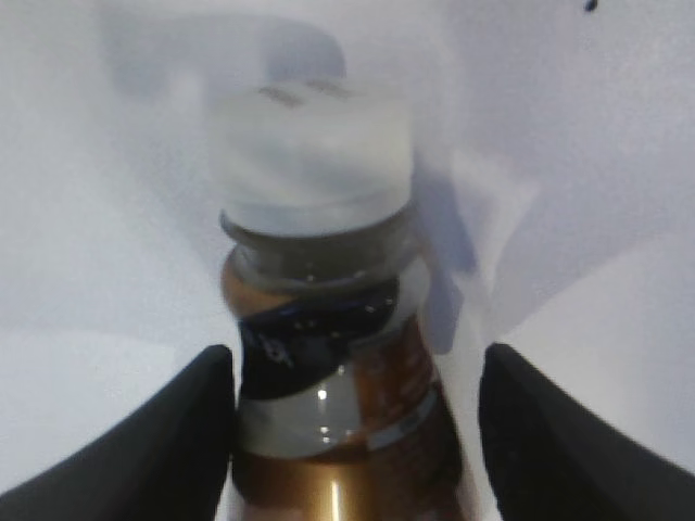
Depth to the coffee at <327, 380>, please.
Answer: about 86 mm
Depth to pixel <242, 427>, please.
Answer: about 101 mm
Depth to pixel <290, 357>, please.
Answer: about 86 mm
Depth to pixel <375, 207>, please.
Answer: about 76 mm
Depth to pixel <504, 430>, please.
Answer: about 103 mm
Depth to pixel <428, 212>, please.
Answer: about 117 mm
